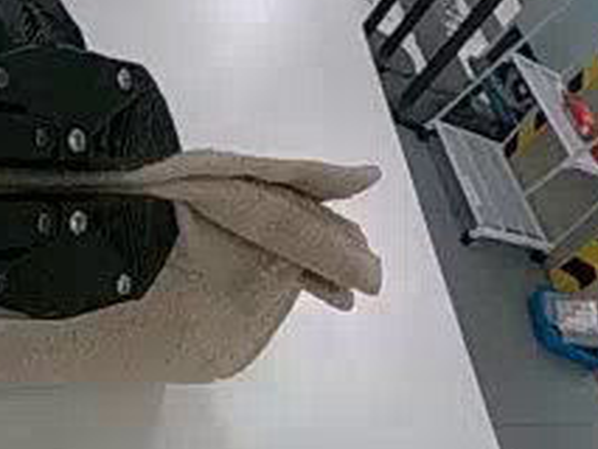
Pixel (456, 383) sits 0.46 m from the camera.
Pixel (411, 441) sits 0.41 m from the camera.
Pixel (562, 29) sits 2.31 m from the camera.
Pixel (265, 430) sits 0.37 m from the camera.
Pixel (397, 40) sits 2.52 m from the camera.
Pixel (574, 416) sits 1.85 m from the camera.
